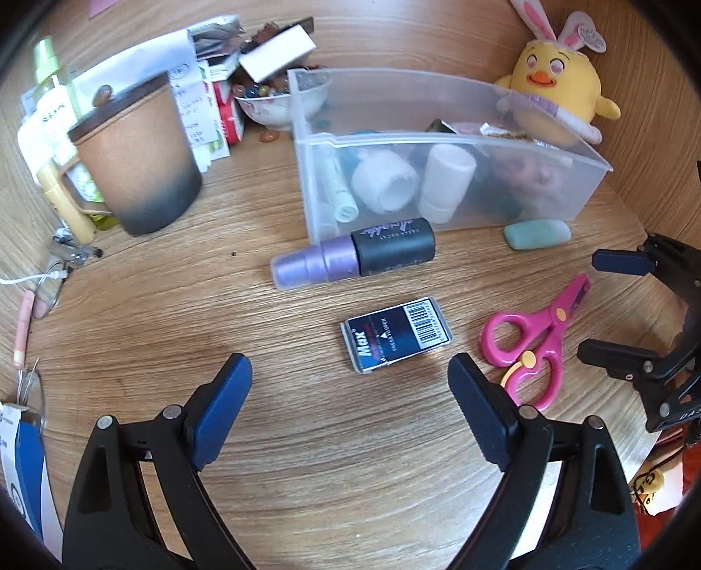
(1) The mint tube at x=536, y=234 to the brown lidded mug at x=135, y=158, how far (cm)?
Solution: 28.3 cm.
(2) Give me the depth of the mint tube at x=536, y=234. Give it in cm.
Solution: 16.0 cm.
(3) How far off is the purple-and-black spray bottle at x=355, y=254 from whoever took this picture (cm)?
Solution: 13.4 cm.
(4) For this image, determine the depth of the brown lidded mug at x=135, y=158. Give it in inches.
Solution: 4.7 in.
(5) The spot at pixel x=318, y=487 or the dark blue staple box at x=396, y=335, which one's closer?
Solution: The spot at pixel x=318, y=487.
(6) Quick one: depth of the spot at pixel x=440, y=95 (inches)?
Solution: 8.5 in.
